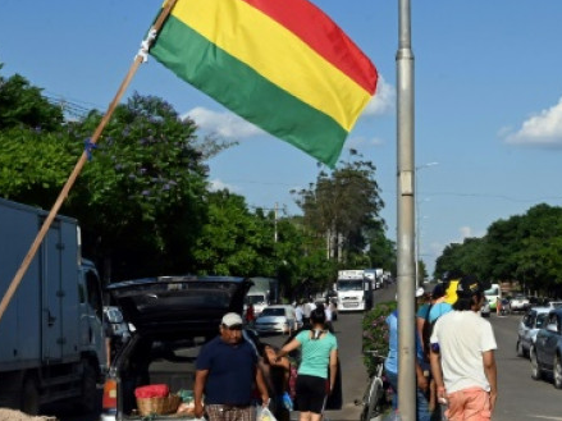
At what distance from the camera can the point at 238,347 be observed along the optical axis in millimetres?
10872

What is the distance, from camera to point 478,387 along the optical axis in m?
9.48

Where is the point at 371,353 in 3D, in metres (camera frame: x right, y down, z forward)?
(1.34, 2.11, 18.17)

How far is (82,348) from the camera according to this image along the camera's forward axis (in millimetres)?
19647

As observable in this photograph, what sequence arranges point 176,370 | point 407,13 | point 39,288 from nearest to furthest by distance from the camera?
point 407,13 < point 176,370 < point 39,288

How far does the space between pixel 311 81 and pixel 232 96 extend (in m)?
0.60

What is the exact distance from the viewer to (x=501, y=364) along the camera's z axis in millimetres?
31638

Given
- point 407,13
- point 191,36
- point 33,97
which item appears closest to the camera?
point 191,36

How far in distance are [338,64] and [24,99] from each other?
3667cm

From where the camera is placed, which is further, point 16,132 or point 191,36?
point 16,132

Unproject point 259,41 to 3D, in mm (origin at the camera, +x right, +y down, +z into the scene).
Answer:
(-156, -1216, 8875)

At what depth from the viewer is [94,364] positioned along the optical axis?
20.6m

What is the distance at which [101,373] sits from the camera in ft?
73.7

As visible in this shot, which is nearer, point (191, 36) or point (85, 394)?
point (191, 36)

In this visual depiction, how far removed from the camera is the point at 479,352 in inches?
373

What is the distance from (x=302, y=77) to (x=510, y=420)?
9.84 meters

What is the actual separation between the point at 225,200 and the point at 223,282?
5821 cm

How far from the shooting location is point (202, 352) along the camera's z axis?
430 inches

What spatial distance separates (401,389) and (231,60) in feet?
14.0

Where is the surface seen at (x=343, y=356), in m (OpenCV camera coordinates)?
(1.85, 4.30, 36.41)

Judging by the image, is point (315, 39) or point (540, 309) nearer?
point (315, 39)

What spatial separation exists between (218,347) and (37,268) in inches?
276

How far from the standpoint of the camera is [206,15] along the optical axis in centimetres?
868
